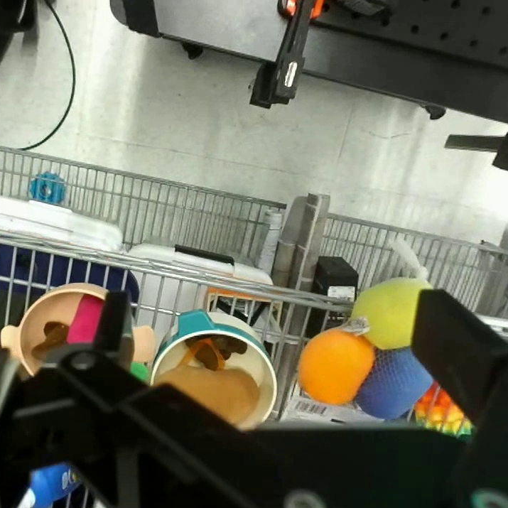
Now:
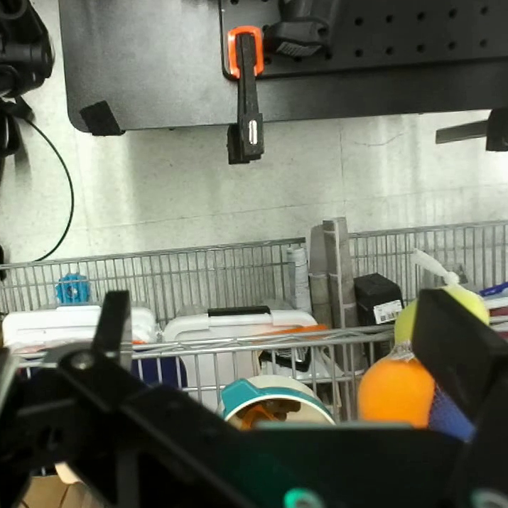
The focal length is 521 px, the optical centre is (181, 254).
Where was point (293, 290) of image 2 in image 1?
[259, 251]
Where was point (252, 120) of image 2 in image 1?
[294, 62]
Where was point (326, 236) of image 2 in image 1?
[306, 209]
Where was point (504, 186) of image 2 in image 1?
[481, 212]
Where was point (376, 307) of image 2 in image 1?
[331, 288]
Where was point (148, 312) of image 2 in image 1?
[117, 231]
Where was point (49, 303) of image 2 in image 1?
[21, 194]
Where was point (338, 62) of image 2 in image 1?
[392, 32]
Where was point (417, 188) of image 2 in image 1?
[403, 190]
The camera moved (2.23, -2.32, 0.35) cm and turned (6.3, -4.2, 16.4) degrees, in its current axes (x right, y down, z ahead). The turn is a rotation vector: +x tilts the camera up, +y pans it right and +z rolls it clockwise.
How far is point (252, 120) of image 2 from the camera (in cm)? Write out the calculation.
Match in image 1: (294, 62)
Lens distortion: small
Without the rotation = (294, 62) rotated by (-6.3, 4.2, -16.4) degrees = (279, 93)
Shift in x = 279 − 252 = 27 px
Pixels from centre = 279 − 181 = 98 px
Depth = (focal length × move right − pixels from centre × move ahead) / shift = (521 × 2.23 − 98 × 0.35) / 27 = (1161.83 − 34.3) / 27 = 1127.53 / 27 = 41.8 cm
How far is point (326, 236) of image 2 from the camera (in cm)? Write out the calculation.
Match in image 1: (306, 209)
Lens distortion: small
Without the rotation = (306, 209) rotated by (-6.3, 4.2, -16.4) degrees = (336, 226)
Shift in x = 336 − 326 = 10 px
Pixels from centre = 336 − 181 = 155 px
Depth = (focal length × move right − pixels from centre × move ahead) / shift = (521 × 2.23 − 155 × 0.35) / 10 = (1161.83 − 54.25) / 10 = 1107.58 / 10 = 110.8 cm
